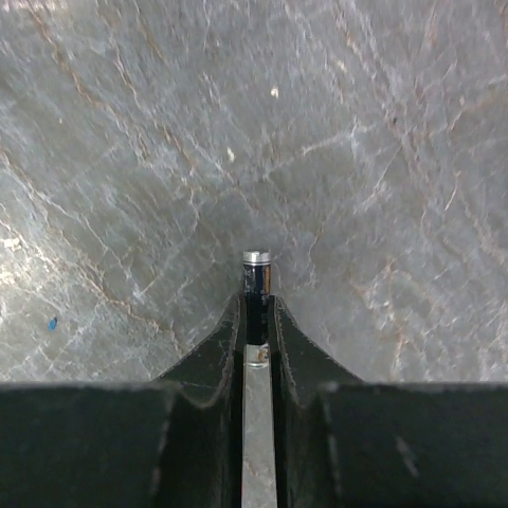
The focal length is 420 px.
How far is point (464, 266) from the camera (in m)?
0.192
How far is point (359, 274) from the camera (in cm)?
17.2
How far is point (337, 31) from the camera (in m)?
0.142
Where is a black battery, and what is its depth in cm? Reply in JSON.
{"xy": [256, 259], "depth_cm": 14.3}
